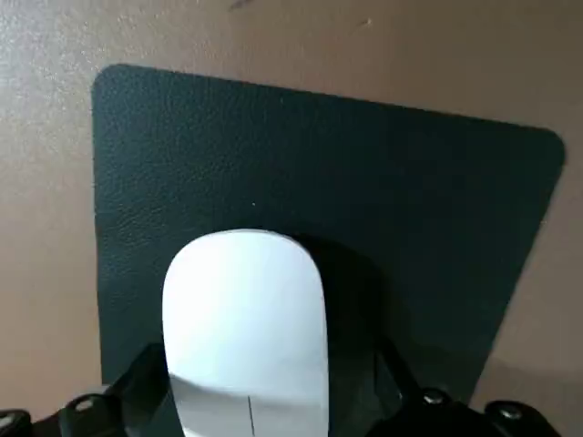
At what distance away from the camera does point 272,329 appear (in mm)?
114

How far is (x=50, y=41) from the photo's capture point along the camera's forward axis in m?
0.113

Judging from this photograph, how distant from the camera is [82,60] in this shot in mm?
115

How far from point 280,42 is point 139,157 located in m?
0.062

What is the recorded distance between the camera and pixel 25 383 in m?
0.158

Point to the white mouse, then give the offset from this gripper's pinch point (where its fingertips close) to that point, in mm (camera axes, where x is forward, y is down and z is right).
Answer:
(243, 309), offset (-42, -26, -7)

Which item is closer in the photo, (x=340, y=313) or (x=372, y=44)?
(x=372, y=44)

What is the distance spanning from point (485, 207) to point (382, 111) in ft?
0.170

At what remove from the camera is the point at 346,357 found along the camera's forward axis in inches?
5.82

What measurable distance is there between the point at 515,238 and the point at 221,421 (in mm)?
127

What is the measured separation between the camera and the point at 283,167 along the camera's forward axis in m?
0.124

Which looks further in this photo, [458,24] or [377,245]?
[377,245]

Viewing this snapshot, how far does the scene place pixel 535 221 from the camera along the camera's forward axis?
0.128 metres

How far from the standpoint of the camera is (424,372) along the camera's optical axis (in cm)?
15.0

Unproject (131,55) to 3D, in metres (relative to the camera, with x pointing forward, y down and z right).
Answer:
(0.114, -0.054, -0.052)

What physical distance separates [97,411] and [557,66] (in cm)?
17.0

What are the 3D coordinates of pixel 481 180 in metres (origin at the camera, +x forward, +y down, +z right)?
(0.124, -0.014, 0.066)
